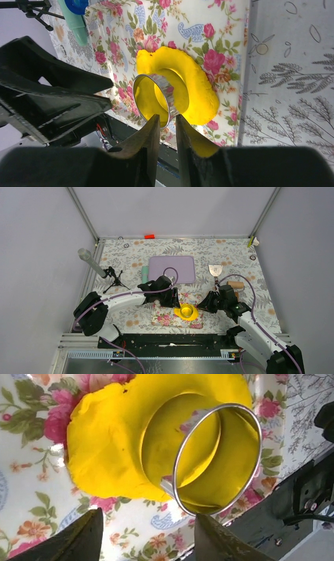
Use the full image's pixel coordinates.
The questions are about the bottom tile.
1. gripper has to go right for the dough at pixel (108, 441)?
no
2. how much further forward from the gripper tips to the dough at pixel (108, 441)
roughly 5.2 cm
